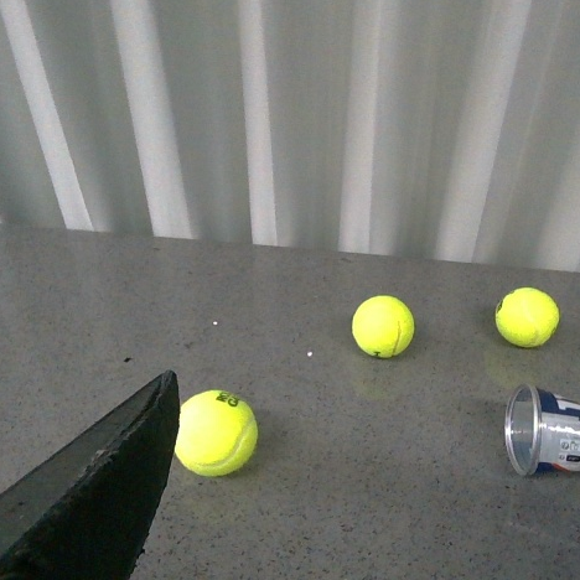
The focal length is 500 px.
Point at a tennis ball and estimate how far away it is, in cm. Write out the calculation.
Pixel: (217, 428)
Edges: (211, 477), (223, 392)
Span in pixels = √((223 - 211)² + (477 - 392)²) = 86 px
True span ≈ 6.6 cm
Distance = focal length · true span / span in pixels = 500 · 6.6 / 86 = 38.4 cm
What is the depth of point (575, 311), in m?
0.654
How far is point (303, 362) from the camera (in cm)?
53.5
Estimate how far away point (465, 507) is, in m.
0.393
